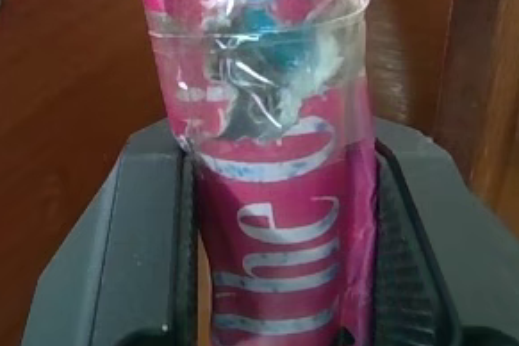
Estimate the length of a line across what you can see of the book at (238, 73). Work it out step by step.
Actual size ~ 2.2 cm
Endpoints: (163, 88), (364, 50)
Apparent size = sqrt((364 - 163)**2 + (88 - 50)**2) = 205 px
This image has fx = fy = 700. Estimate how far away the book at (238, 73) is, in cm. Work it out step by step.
Depth = focal length * actual size / apparent size = 700 * 2.2 / 205 = 7.5 cm
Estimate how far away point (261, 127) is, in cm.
7.3
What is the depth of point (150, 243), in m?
0.067
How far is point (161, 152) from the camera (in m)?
0.081
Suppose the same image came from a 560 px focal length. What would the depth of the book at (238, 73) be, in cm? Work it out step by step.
Depth = focal length * actual size / apparent size = 560 * 2.2 / 205 = 6.0 cm
